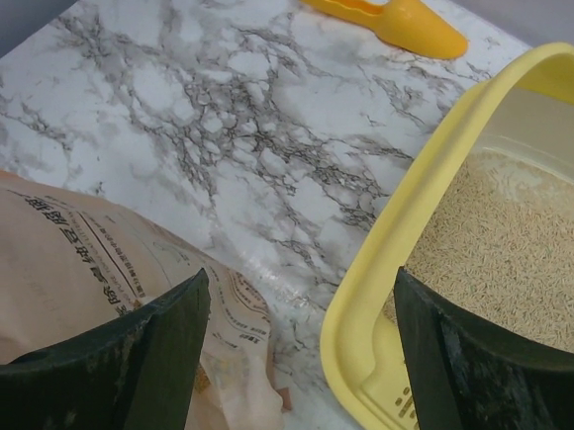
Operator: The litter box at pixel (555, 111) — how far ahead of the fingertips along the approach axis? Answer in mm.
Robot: 251
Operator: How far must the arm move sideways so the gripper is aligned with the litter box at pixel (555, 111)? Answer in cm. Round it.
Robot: right 24
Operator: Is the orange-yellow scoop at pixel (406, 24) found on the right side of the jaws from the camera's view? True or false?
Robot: True
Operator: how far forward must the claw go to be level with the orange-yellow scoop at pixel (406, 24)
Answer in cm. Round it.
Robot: 42
